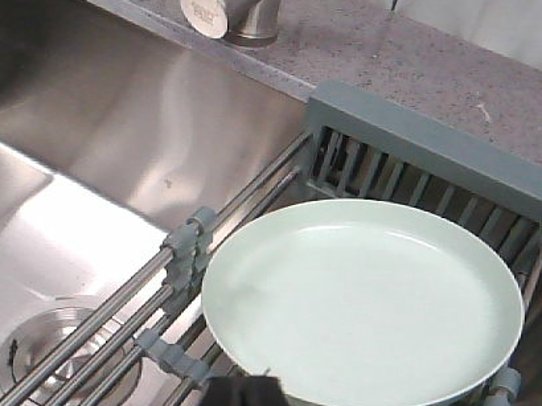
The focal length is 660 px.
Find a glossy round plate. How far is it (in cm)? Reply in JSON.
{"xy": [380, 311], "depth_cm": 37.7}
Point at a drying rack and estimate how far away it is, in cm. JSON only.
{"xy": [361, 146], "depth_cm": 44.9}
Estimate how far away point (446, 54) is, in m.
0.53
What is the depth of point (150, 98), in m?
0.53
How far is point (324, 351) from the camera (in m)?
0.36
